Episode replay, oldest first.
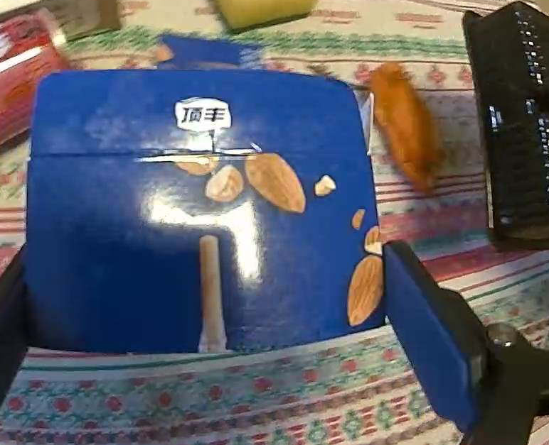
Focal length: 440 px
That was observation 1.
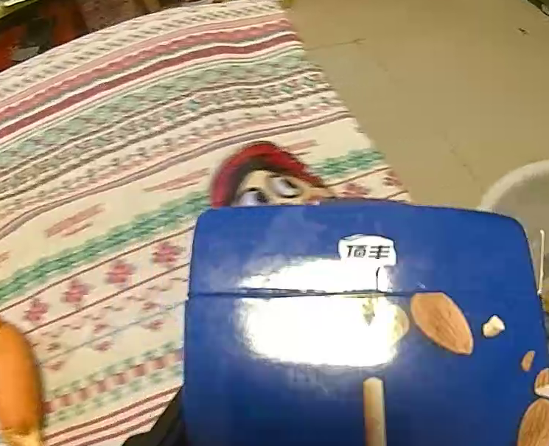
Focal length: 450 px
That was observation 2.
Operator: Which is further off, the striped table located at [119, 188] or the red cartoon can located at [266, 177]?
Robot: the striped table
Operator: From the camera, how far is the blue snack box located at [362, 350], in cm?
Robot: 9.5 cm
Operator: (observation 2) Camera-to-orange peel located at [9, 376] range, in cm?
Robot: 18.4 cm
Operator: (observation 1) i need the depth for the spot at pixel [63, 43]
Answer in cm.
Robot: 15.6 cm
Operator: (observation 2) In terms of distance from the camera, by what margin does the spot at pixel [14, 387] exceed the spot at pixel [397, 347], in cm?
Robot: 8.7 cm
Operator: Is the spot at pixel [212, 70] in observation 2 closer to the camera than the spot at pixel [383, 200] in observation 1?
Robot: no
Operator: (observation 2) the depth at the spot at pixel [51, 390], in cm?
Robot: 19.6 cm
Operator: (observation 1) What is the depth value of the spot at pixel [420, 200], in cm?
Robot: 23.5 cm
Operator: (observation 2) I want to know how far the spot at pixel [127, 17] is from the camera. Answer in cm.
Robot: 103.5 cm
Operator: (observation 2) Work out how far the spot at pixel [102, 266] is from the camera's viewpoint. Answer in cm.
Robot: 23.6 cm
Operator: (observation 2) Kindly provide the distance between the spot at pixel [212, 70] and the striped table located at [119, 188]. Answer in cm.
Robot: 12.4 cm
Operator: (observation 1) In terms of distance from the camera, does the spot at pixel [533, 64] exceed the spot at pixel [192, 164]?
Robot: yes
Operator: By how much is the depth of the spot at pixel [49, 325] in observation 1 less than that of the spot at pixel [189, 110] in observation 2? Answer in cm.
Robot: 21.7 cm
